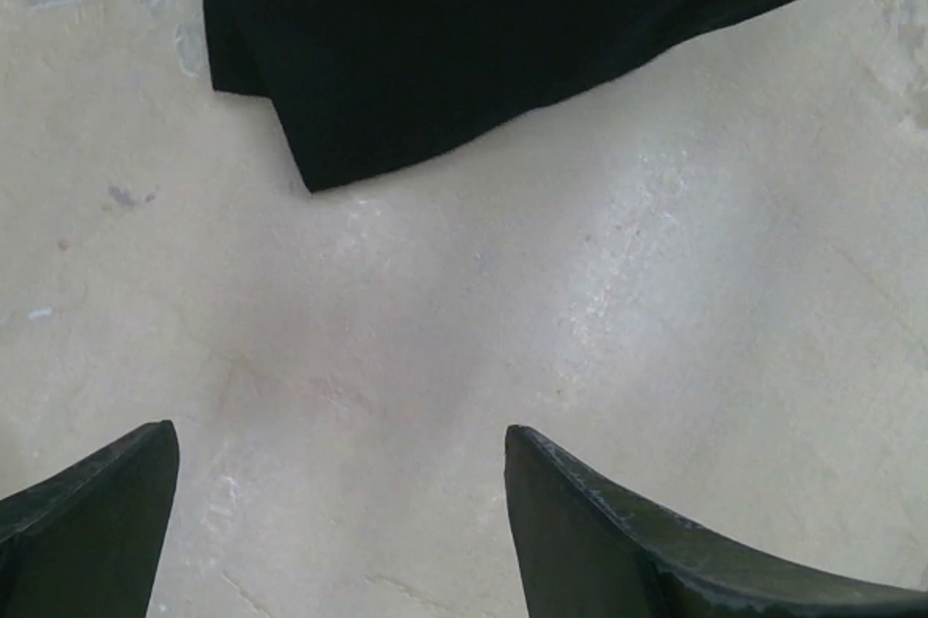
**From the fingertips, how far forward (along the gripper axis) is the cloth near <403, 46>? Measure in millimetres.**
About 158 millimetres

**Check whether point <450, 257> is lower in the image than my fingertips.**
No

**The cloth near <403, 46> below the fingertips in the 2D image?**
No

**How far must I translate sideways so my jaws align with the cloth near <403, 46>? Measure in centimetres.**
1.9 centimetres to the right

